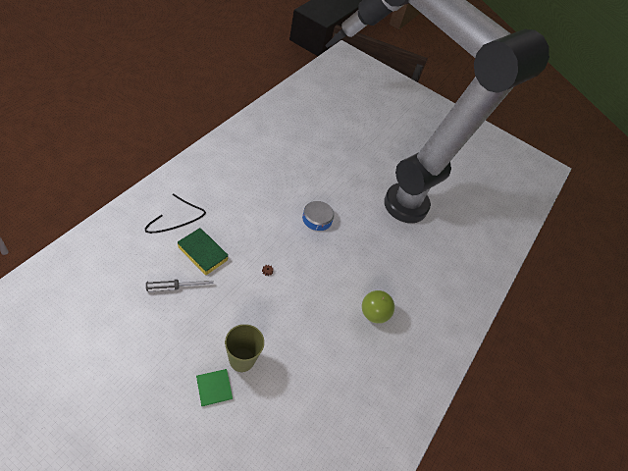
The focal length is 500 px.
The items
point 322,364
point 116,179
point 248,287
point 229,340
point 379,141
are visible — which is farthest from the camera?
point 116,179

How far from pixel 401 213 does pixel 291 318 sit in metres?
0.459

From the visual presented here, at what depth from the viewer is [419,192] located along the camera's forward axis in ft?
4.353

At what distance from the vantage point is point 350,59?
1.882 m

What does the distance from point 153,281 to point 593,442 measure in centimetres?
199.8

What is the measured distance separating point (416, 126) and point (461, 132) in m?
0.566

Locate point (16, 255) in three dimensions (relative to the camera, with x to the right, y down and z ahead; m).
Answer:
(-1.297, 0.088, 2.159)

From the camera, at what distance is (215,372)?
1076 mm

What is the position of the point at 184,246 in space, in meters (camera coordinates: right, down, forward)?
(-0.321, 0.028, 1.232)

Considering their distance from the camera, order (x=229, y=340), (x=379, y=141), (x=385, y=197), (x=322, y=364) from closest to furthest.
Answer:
(x=229, y=340)
(x=322, y=364)
(x=385, y=197)
(x=379, y=141)

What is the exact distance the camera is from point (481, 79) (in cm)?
103.6

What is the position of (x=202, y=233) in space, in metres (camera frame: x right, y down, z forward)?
(-0.284, -0.006, 1.266)

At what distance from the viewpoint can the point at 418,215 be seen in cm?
142.1

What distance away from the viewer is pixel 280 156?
1511 millimetres

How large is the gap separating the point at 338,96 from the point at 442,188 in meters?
0.499

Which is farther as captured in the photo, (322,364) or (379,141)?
(379,141)

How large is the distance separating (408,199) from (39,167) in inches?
77.04

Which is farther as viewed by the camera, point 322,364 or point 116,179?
point 116,179

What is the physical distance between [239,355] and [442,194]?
809mm

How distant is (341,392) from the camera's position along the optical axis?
1.109 metres

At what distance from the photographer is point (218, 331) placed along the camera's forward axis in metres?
1.143

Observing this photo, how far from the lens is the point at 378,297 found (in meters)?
1.186

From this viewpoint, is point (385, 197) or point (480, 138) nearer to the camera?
point (385, 197)
